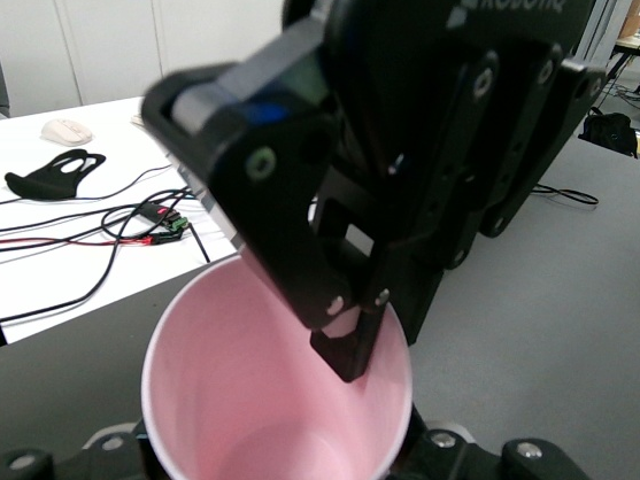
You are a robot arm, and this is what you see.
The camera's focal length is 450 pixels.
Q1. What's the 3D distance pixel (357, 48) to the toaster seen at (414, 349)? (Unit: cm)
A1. Not in this picture.

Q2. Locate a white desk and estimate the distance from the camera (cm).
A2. (46, 255), 59.3 centimeters

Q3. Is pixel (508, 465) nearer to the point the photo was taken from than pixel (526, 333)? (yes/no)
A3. Yes.

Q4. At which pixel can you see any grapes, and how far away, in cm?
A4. Grapes not visible.

